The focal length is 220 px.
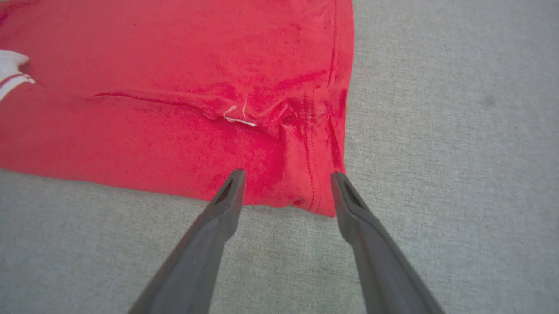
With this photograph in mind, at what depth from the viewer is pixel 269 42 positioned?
7.79 inches

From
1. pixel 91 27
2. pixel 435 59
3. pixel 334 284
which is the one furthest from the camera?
pixel 91 27

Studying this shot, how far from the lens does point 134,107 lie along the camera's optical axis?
0.587 ft

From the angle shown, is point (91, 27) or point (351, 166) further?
point (91, 27)

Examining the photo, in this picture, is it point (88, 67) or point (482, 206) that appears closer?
point (482, 206)

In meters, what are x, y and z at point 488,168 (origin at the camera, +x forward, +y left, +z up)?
(0.153, -0.152, -0.009)

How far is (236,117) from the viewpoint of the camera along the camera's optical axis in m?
0.157

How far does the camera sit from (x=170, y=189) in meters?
0.156

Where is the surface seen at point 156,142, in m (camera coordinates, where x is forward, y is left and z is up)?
(0.167, 0.096, 0.011)

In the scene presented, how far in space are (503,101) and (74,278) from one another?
14.18 inches

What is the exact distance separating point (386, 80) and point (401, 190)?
9.3 centimetres

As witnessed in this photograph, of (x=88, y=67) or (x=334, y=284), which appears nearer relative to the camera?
(x=334, y=284)

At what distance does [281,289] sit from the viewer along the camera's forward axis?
137mm

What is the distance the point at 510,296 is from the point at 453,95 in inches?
5.79

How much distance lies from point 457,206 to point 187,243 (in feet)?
0.558

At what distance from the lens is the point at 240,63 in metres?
0.190

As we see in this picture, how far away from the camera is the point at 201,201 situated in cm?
15.5

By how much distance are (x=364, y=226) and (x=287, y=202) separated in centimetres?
7.3

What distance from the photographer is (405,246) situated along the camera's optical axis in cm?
13.9

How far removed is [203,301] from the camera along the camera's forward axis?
0.061m

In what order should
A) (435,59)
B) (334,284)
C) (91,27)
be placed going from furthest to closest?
(91,27), (435,59), (334,284)

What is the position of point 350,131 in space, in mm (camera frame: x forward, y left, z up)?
(165, -54, 19)

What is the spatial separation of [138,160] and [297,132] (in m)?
0.123
